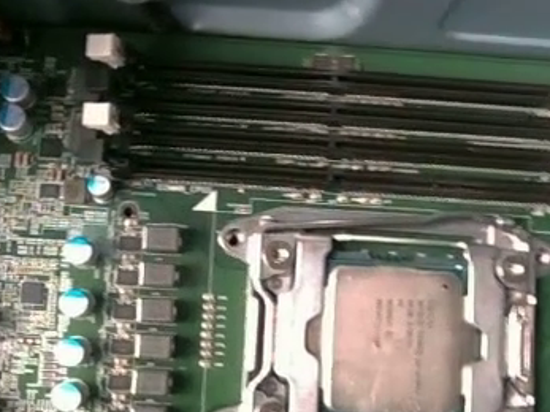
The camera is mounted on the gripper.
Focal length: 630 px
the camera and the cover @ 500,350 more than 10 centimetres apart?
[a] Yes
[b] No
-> a
